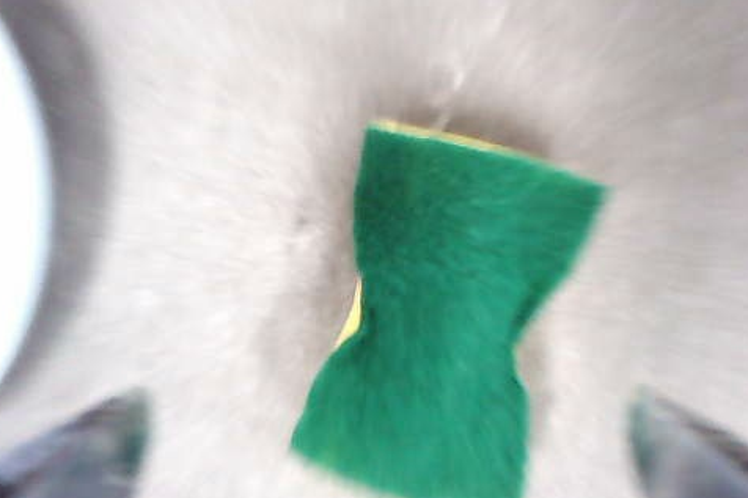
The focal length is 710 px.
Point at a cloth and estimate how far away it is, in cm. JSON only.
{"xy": [450, 314], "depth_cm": 18.8}
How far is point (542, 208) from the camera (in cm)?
18.4
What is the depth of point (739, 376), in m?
0.221
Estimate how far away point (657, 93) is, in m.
0.216
